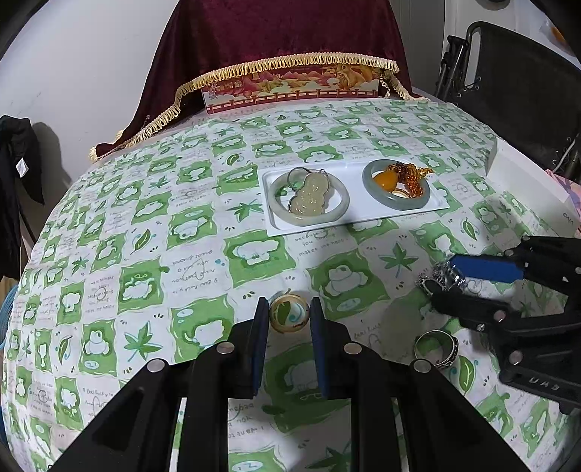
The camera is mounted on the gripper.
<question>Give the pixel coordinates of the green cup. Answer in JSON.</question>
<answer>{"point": null}</answer>
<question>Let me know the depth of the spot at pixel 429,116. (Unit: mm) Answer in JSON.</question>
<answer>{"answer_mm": 371}</answer>
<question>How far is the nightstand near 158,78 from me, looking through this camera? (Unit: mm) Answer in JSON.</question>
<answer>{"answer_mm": null}</answer>
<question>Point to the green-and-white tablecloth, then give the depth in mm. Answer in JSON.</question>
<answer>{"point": [315, 250], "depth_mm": 164}</answer>
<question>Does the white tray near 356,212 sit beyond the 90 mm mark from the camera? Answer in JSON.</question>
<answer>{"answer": true}</answer>
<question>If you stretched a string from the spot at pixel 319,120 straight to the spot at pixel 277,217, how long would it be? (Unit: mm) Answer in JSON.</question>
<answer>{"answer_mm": 214}</answer>
